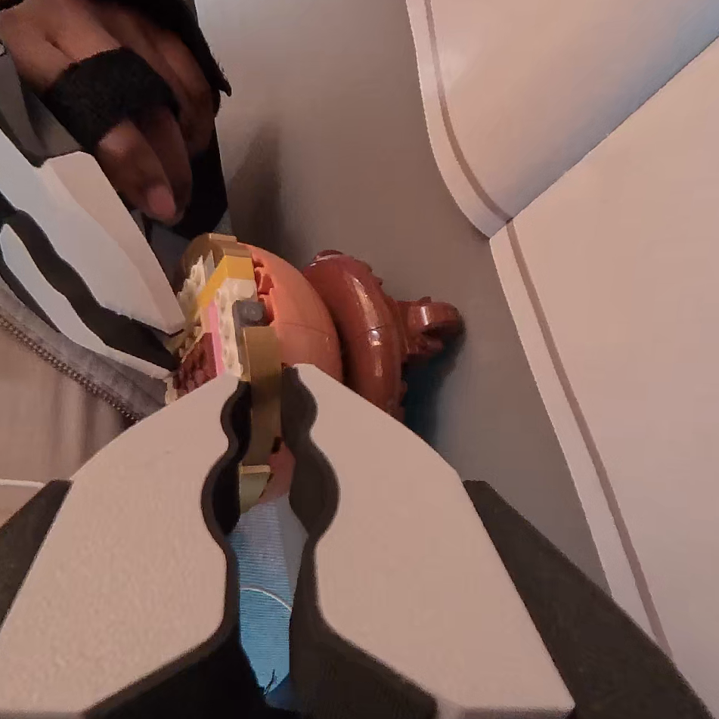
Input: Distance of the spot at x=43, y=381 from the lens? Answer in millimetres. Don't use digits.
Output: Two hundred sixty-three millimetres
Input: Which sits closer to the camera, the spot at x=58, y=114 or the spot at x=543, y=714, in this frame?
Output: The spot at x=543, y=714
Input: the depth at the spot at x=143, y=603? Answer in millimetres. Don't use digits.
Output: Sixty-eight millimetres
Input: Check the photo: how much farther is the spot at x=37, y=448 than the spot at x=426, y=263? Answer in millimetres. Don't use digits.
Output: Sixty millimetres
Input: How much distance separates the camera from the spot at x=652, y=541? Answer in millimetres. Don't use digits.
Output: One hundred twenty-nine millimetres
